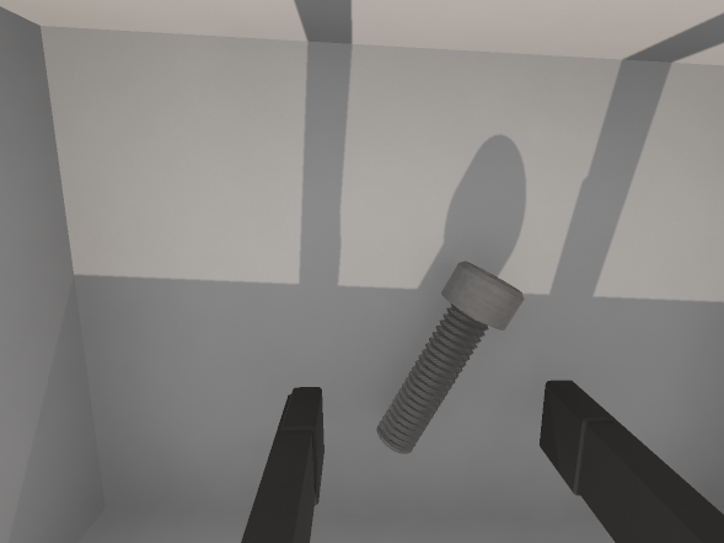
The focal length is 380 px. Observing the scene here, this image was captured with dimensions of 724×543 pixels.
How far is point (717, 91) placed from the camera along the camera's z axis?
0.096 meters

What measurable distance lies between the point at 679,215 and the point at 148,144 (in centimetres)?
14.3

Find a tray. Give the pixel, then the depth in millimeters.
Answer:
(327, 241), 105 millimeters

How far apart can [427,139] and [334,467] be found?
4.03 inches

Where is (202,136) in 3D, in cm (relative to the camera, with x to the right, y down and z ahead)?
(-4.1, -3.5, 9.9)

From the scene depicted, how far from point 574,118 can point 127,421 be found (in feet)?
0.505

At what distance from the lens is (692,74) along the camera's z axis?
95 millimetres

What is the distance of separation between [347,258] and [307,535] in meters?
0.064

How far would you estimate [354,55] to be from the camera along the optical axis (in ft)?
0.311

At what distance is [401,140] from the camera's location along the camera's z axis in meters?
0.099

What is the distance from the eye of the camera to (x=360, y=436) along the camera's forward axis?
0.391 ft

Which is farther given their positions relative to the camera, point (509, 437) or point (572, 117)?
point (509, 437)

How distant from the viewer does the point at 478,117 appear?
9.8 centimetres

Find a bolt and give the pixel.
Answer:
(448, 351)

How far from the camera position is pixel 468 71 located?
9.5cm

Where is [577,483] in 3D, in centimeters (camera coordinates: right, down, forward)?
(5.1, 5.0, 8.9)

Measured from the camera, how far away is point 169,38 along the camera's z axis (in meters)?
0.094
